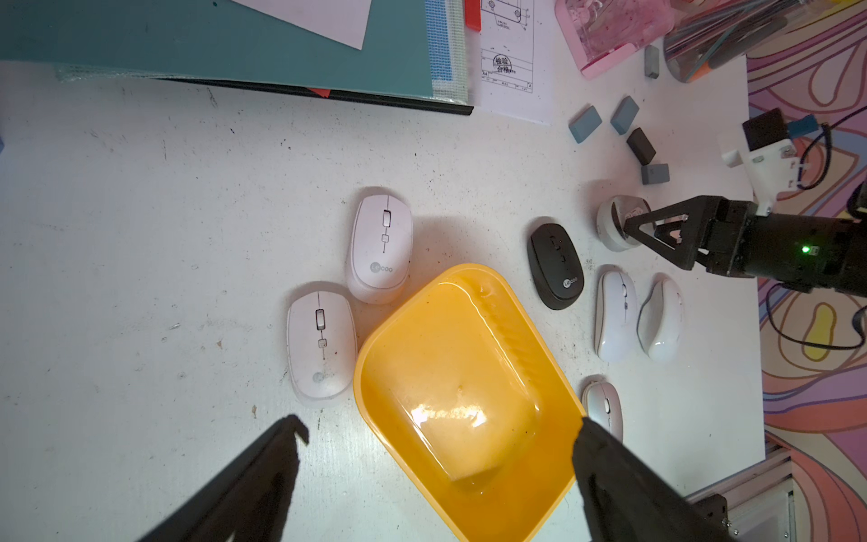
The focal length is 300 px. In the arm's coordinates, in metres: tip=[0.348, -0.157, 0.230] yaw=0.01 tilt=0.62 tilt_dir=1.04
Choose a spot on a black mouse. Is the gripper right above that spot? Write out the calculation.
Black mouse: pixel (555, 264)
Going straight down, the gripper lands at: (366, 346)
Offset right in the image: about 0.223 m
Offset up in the image: about 0.067 m
Image right, in the arm's axes = (cos(yaw), sin(yaw)) = (cos(0.01), sin(0.01)) = (1.000, 0.010)
Image up, in the arm's axes = (-sin(yaw), cos(yaw)) = (-0.010, 1.000)
Move = offset right * image right + offset up * image up = 0.223 * (1.000, 0.010) + 0.067 * (-0.010, 1.000) = (0.222, 0.069) m
New position = tip + move = (0.348, -0.157) + (0.222, 0.069) = (0.570, -0.088) m
Distance to move = sqrt(0.222^2 + 0.069^2) = 0.232 m
Lined up (within 0.02 m)? 0.232 >= 0.02, so no
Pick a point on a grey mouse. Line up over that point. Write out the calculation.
Grey mouse: pixel (600, 399)
Going straight down, the gripper lands at: (366, 346)
Offset right in the image: about 0.303 m
Offset up in the image: about -0.093 m
Image right, in the arm's axes = (cos(yaw), sin(yaw)) = (cos(0.01), sin(0.01)) = (1.000, 0.010)
Image up, in the arm's axes = (-sin(yaw), cos(yaw)) = (-0.010, 1.000)
Move = offset right * image right + offset up * image up = 0.303 * (1.000, 0.010) + (-0.093) * (-0.010, 1.000) = (0.304, -0.090) m
New position = tip + move = (0.348, -0.157) + (0.304, -0.090) = (0.652, -0.247) m
Distance to move = sqrt(0.304^2 + (-0.090)^2) = 0.317 m
Lined up before the move (within 0.02 m)? 0.317 >= 0.02, so no
